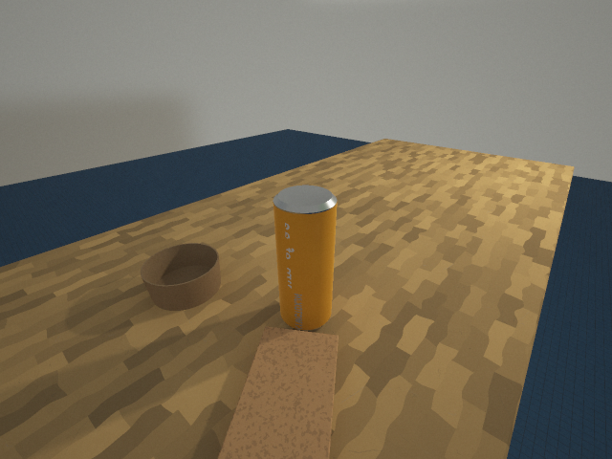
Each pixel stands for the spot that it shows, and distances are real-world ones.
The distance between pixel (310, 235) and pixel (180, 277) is 8.1 inches.
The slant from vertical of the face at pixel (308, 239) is 0 deg.
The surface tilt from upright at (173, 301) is 5 deg.
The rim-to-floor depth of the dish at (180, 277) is 1.2 inches.
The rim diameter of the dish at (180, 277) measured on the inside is 3.1 inches.
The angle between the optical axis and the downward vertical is 61 deg.
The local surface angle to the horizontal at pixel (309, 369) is 0 deg.
